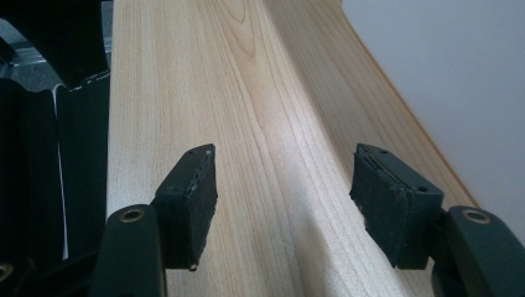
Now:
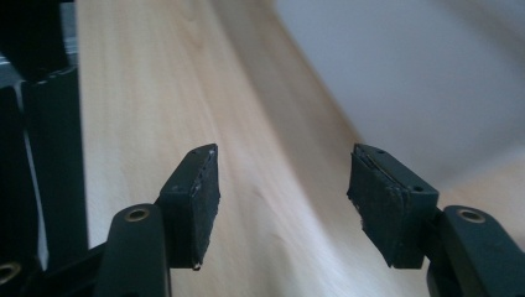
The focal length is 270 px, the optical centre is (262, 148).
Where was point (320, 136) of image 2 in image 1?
hidden
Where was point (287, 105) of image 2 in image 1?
[362, 136]
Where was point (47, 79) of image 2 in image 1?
[83, 85]
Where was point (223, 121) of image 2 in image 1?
[279, 154]
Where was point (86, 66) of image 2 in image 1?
[118, 75]
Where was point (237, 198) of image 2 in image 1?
[296, 267]
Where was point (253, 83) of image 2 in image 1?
[316, 103]
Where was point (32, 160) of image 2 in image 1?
[59, 176]
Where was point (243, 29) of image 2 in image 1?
[303, 33]
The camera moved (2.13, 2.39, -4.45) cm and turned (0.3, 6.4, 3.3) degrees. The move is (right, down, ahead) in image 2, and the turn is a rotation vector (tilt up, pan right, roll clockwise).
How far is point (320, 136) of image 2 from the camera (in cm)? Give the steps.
Same point in image 1: hidden, so can't triangulate
Estimated depth ≈ 19.8 cm
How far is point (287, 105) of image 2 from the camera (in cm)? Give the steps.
Same point in image 1: (362, 136)
Lens distortion: small
Corrected for the turn = (362, 136) rotated by (-0.3, -6.4, -3.3) degrees = (328, 133)
Disparity in x = 328 - 287 = 41 px
Pixels from centre = 328 - 262 = 66 px
Depth = (focal length · move right - pixels from centre · move ahead) / disparity = (270 · 2.13 - 66 · (-4.45)) / 41 = (575.1 - (-293.7)) / 41 = 868.8 / 41 = 21.2 cm
